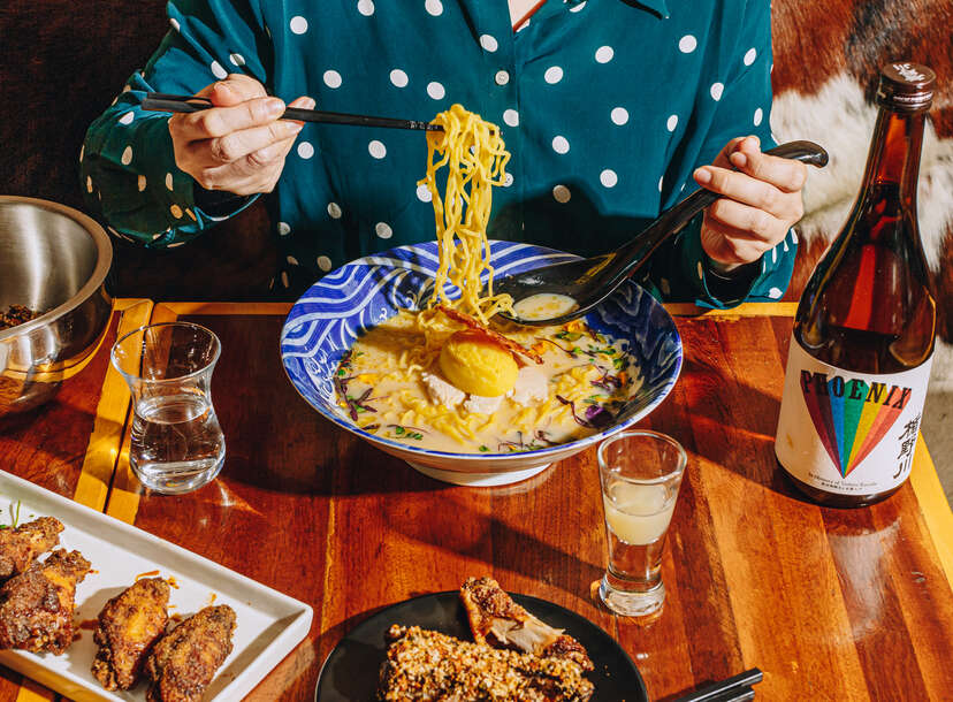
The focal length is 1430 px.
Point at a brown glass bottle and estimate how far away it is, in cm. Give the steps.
Location: (864, 322)
Edge pixels: (833, 505), (909, 63)
Size in pixels = √((909 - 833)² + (505 - 63)²) = 448 px
True size ≈ 24.2 cm
Depth = focal length × true size / size in pixels = 1430 × 24.2 / 448 = 77.2 cm
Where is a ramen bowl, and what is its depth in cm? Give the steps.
Location: (412, 289)
Edge pixels: (281, 334), (678, 372)
Size in pixels = √((678 - 281)² + (372 - 334)²) = 399 px
True size ≈ 24.5 cm
Depth = focal length × true size / size in pixels = 1430 × 24.5 / 399 = 87.8 cm
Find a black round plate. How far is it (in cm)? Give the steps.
Location: (452, 622)
Edge pixels: (335, 647), (630, 658)
Size in pixels = √((630 - 335)² + (658 - 647)²) = 295 px
True size ≈ 14.4 cm
Depth = focal length × true size / size in pixels = 1430 × 14.4 / 295 = 69.8 cm
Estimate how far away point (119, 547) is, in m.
0.759
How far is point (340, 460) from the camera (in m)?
0.829
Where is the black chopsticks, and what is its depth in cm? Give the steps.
Location: (289, 113)
Edge pixels: (144, 99), (441, 127)
Size in pixels = √((441 - 144)² + (127 - 99)²) = 298 px
True size ≈ 16.7 cm
Depth = focal length × true size / size in pixels = 1430 × 16.7 / 298 = 80.1 cm
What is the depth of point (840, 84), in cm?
116.3
